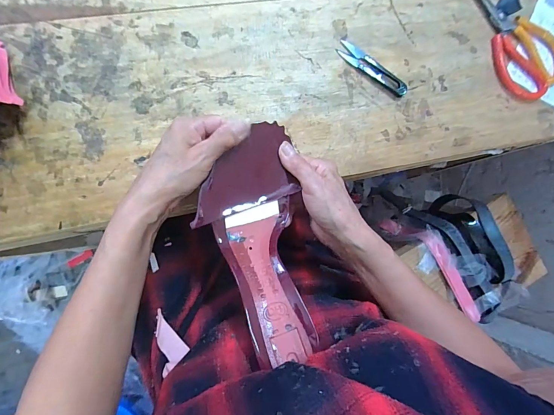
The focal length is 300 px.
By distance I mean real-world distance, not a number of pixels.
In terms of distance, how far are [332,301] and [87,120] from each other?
34.4cm

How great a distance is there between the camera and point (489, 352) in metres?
0.298

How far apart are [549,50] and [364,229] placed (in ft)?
1.423

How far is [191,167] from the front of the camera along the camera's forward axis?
0.909 ft

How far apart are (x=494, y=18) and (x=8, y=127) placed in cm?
64.3

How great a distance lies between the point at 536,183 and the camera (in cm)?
84.1

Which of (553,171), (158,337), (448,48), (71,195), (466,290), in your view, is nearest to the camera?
(71,195)

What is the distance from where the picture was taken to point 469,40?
0.425 metres

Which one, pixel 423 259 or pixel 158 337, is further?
pixel 423 259

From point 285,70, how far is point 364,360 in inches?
13.14

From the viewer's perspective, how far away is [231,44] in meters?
0.369

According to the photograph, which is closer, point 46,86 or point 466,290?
point 46,86

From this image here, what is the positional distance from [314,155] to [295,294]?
17.9cm

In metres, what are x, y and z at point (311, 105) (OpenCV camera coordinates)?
(0.045, -0.131, 0.381)

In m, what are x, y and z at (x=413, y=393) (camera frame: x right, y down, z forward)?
(0.080, 0.109, 0.175)

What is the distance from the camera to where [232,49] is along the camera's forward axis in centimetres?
36.8

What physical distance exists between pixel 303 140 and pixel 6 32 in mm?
357

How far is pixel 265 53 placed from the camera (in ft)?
1.231

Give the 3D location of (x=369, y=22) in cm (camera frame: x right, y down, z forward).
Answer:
(12.5, -25.0, 40.1)

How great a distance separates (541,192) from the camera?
0.830 m

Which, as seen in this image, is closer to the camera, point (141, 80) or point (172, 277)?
point (141, 80)

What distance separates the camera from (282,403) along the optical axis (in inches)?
6.80

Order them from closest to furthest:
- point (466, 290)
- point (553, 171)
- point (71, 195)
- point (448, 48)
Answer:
1. point (71, 195)
2. point (448, 48)
3. point (466, 290)
4. point (553, 171)
